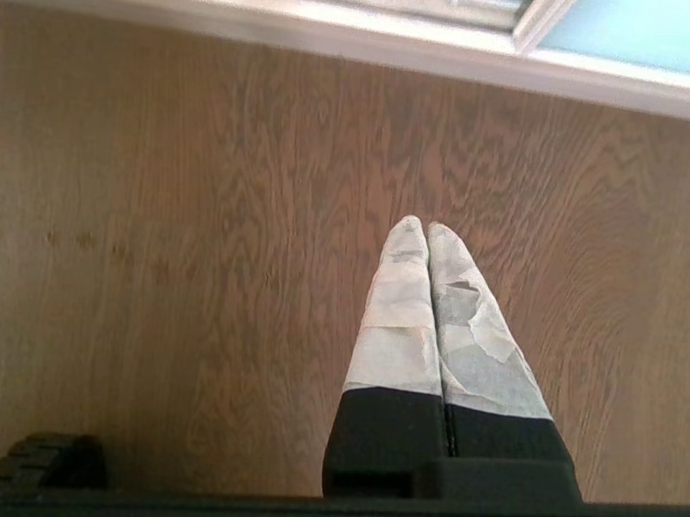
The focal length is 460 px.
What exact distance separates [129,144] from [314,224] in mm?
228

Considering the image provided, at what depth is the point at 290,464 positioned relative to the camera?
0.566 meters

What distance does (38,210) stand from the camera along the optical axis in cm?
55.4

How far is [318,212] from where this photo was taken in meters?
0.541

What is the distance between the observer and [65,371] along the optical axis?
1.858 ft

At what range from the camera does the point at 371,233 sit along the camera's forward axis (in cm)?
53.9

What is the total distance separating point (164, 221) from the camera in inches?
21.61

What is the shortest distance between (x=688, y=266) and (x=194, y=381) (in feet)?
2.016

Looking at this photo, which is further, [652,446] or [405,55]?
[652,446]

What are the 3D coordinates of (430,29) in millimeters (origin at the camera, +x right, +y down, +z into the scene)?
(86, -229, 455)

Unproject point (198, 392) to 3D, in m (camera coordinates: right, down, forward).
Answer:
(-0.173, 0.160, 0.562)

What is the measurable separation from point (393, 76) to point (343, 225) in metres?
0.180

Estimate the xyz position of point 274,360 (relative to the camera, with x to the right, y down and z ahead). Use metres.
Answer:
(-0.082, 0.122, 0.555)

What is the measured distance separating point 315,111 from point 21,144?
0.336m

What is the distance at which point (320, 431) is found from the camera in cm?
55.9

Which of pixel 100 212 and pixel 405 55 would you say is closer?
pixel 405 55

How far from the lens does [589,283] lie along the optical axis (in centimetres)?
53.5

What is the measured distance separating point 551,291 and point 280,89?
15.61 inches

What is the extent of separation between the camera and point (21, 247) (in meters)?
0.557

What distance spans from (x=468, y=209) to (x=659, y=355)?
30.4cm

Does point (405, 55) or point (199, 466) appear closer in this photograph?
point (405, 55)
